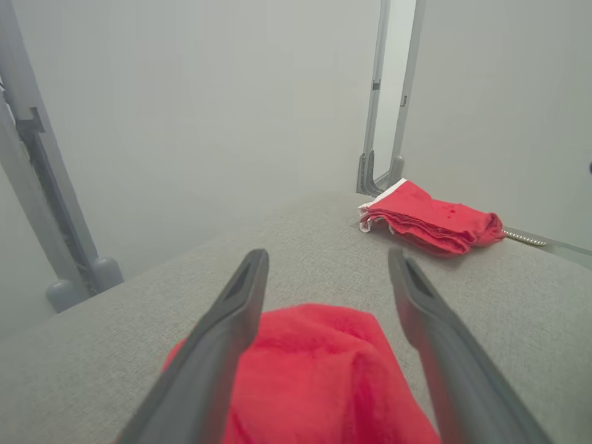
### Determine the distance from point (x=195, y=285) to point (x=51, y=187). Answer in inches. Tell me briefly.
The direct distance between point (x=195, y=285) and point (x=51, y=187) works out to 13.3 inches.

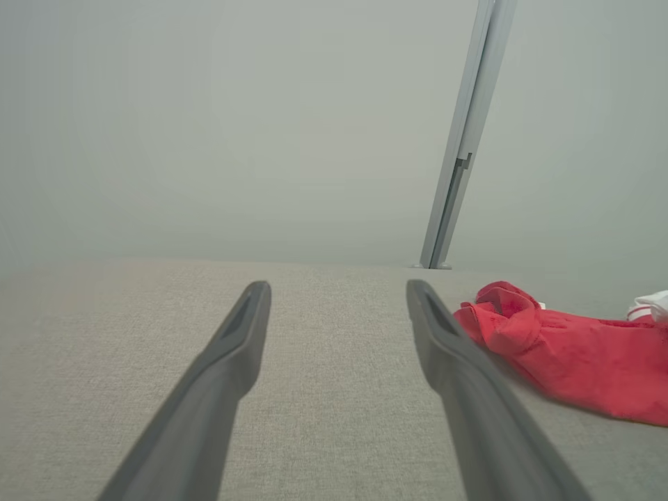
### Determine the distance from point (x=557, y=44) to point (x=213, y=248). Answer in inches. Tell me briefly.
The direct distance between point (x=557, y=44) and point (x=213, y=248) works out to 31.8 inches.

